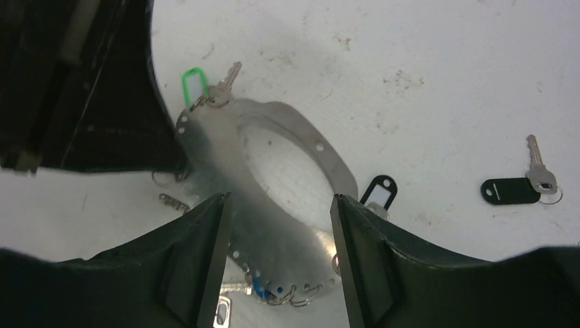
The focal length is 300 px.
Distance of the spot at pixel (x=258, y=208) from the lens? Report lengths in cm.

22.7 centimetres

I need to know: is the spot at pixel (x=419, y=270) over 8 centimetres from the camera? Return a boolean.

False

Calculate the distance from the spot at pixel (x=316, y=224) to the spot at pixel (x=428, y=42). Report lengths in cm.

21.1 centimetres

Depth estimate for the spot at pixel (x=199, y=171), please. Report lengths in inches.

9.2 inches

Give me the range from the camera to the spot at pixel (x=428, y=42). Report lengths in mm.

290 millimetres

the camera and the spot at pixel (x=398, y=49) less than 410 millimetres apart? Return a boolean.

True

